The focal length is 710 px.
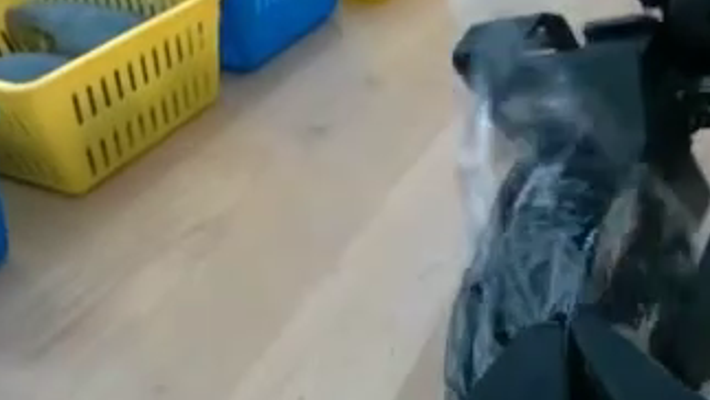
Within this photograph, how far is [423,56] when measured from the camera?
0.39 m

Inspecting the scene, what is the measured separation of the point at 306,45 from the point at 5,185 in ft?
0.54

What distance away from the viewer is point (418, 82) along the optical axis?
1.188ft

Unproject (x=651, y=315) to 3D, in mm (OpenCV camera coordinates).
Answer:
(55, 21, 124)

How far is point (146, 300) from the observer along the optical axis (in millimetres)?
257

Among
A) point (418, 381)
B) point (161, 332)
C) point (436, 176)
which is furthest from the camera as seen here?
point (436, 176)

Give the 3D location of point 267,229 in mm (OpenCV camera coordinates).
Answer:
(-31, 11, 280)

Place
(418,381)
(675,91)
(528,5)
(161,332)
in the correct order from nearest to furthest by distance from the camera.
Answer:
(675,91), (418,381), (161,332), (528,5)

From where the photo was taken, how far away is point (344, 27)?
16.82 inches

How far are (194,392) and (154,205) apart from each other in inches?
4.07

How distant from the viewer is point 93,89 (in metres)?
0.29

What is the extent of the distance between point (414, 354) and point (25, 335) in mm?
127

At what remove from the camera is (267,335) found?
235mm

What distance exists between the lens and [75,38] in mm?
364

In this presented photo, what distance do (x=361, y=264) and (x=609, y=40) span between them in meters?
0.12

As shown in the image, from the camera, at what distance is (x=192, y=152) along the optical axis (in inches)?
13.04

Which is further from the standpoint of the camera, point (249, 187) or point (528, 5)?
point (528, 5)

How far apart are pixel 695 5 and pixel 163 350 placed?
186 millimetres

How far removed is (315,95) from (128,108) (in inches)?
3.50

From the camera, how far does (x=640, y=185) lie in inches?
5.27

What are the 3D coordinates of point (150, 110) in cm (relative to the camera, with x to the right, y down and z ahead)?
(-8.5, -3.8, 32.7)

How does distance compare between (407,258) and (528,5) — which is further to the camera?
(528,5)

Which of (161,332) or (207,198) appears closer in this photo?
(161,332)
